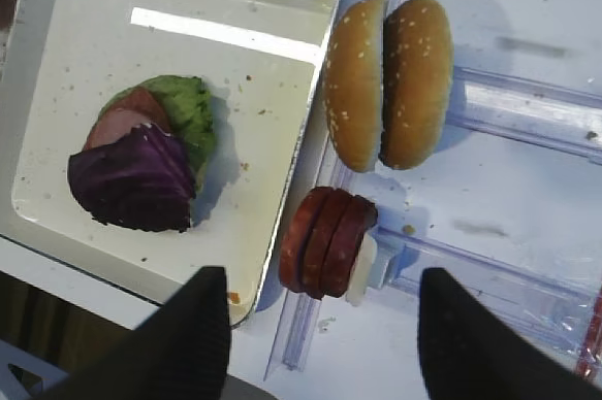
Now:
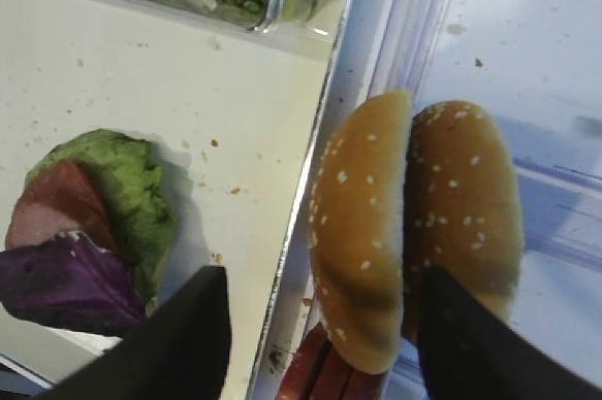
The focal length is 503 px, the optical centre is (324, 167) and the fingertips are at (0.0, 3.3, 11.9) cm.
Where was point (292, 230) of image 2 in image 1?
[307, 117]
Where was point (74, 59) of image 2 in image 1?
[148, 26]
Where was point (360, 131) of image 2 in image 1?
[358, 12]
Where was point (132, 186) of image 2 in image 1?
[187, 105]
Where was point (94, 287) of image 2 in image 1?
[159, 163]
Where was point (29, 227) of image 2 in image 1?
[109, 128]
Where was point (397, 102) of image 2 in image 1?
out of view
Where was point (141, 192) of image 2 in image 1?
[194, 108]
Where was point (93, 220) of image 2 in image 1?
[160, 120]
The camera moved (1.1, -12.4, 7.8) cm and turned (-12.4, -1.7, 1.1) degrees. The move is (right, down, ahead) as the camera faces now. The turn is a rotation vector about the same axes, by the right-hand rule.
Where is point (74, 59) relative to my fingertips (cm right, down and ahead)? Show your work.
Match in image 1: (148, 26)
Lens distortion: small
Corrected for the turn = (148, 26) rotated by (12.4, 1.7, -1.1) degrees = (146, -95)
Shift in y = -95 − 59 = -154 px
Pixels from centre = -95 − 167 = -262 px
Depth = (focal length × move down − pixels from centre × move ahead) / shift = (503 × (-12.4) − (-262) × 7.8) / (-154) = (-6237.2 − (-2043.6)) / (-154) = -4193.6 / (-154) = 27.2 cm
Right of the camera ≈ -13.4 cm
Down from the camera ≈ -5.8 cm
Offset = (right, down, depth) − fingertips = (-13.4, -5.8, 27.2) − (0.0, 3.3, 11.9) = (-13.4, -9.1, 15.3) cm
If I closed now, would that point be between the fingertips? no
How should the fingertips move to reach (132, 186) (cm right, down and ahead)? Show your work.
Match in image 1: (187, 105)
Lens distortion: small
Corrected for the turn = (187, 105) rotated by (12.4, 1.7, -1.1) degrees = (194, -7)
Shift in y = -7 − 186 = -193 px
Pixels from centre = -7 − 167 = -174 px
Depth = (focal length × move down − pixels from centre × move ahead) / shift = (503 × (-12.4) − (-174) × 7.8) / (-193) = (-6237.2 − (-1357.2)) / (-193) = -4880 / (-193) = 25.3 cm
Right of the camera = (x − centre x) × depth / focal length = (132 − 324) × 25.3 / 503 = -9.7 cm
Down from the camera = (y − centre y) × depth / focal length = (186 − 167) × 25.3 / 503 = 1.0 cm
Offset = (right, down, depth) − fingertips = (-9.7, 1.0, 25.3) − (0.0, 3.3, 11.9) = (-9.7, -2.3, 13.4) cm
If I closed now, would that point be between the fingertips? no
